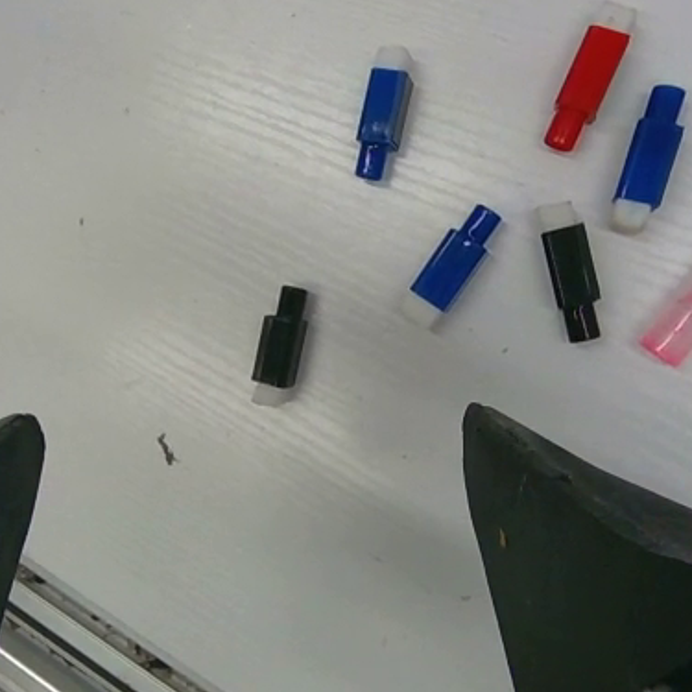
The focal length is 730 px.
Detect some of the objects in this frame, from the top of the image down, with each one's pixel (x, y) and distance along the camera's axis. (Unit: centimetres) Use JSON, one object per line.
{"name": "red marker cap", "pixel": [602, 48], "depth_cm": 20.0}
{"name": "blue marker cap", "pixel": [390, 87], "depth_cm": 22.1}
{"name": "blue marker cap", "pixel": [657, 137], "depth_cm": 19.6}
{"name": "black marker cap", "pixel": [563, 237], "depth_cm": 20.6}
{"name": "blue marker cap", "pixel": [451, 266], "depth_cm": 21.8}
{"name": "black marker cap", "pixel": [277, 358], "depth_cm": 23.7}

